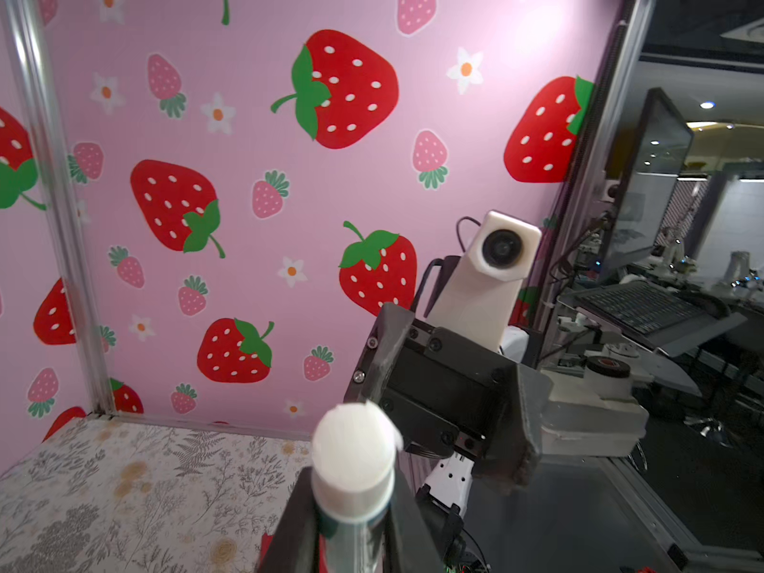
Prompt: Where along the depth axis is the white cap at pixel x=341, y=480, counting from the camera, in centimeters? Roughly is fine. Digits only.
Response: 6

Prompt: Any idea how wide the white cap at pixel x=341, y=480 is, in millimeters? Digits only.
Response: 16

